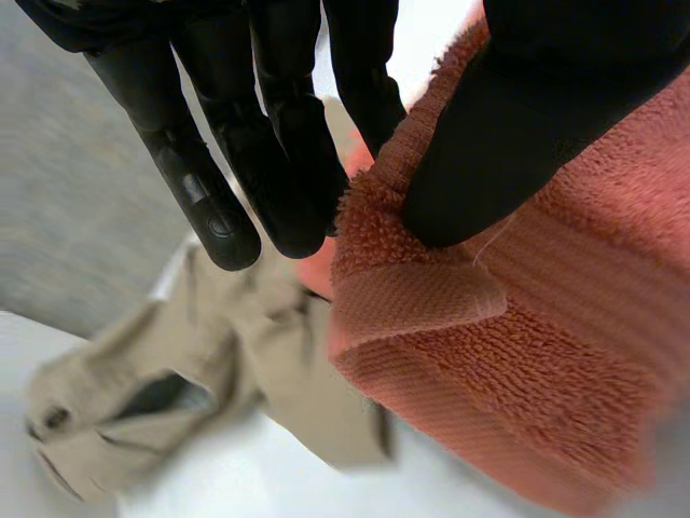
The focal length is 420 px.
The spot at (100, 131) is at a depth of 57 centimetres.
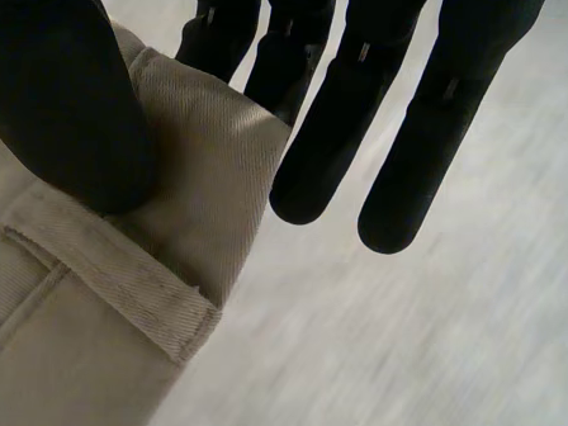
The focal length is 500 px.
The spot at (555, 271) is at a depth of 62 centimetres.
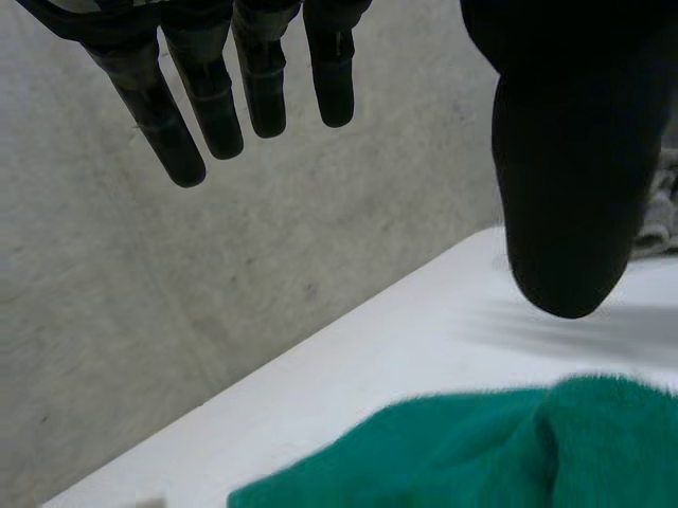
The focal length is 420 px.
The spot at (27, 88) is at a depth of 55 centimetres.
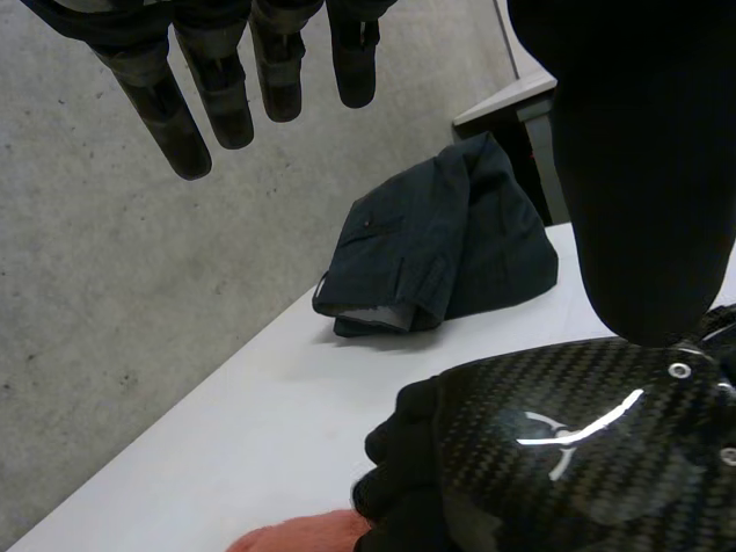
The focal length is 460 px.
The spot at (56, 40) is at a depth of 63 centimetres.
